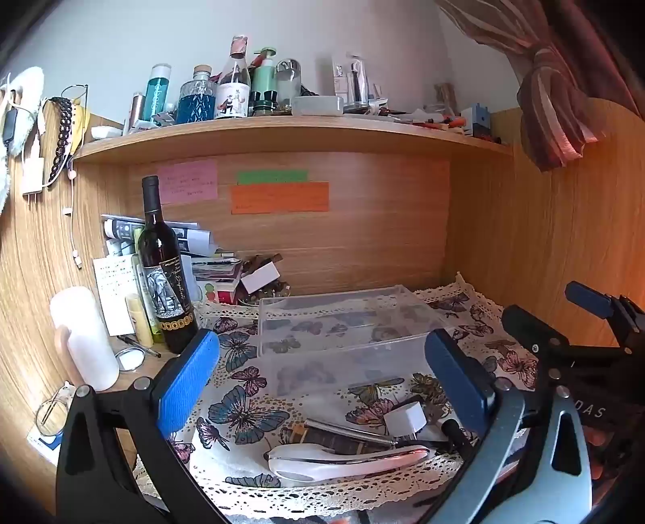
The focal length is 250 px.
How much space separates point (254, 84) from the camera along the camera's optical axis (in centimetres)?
36.1

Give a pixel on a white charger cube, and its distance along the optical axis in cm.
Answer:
[405, 417], 19.8 cm

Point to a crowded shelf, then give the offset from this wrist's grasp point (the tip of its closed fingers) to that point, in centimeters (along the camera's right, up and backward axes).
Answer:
[290, 133], offset (-4.4, 20.9, -17.7)

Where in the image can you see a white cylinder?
[85,339]

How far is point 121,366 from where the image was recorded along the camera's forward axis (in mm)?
285

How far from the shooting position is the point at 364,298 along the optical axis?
424mm

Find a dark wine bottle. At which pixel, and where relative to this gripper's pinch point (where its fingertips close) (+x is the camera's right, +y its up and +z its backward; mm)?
[163, 274], offset (-233, 13, -179)

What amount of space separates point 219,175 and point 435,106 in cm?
47.7

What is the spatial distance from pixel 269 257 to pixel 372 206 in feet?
0.829

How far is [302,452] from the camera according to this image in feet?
0.540

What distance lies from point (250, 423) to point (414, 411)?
0.587 ft

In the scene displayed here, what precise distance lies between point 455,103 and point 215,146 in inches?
20.49

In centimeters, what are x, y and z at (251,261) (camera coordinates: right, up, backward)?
(-14.1, -0.3, -47.8)

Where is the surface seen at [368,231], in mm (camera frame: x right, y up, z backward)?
(103, 65, -551)

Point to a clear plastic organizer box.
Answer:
[343, 323]

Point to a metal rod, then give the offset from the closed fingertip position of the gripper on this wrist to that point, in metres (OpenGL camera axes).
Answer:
(347, 431), offset (0.026, -0.143, -0.080)

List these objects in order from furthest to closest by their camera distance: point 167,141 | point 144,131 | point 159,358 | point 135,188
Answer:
1. point 135,188
2. point 159,358
3. point 167,141
4. point 144,131

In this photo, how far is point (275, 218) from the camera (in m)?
0.508

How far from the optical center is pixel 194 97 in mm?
260

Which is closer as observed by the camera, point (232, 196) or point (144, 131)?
point (144, 131)

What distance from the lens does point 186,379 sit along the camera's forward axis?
0.074 m

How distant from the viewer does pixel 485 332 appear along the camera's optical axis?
385 millimetres

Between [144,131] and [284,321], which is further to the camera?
[284,321]
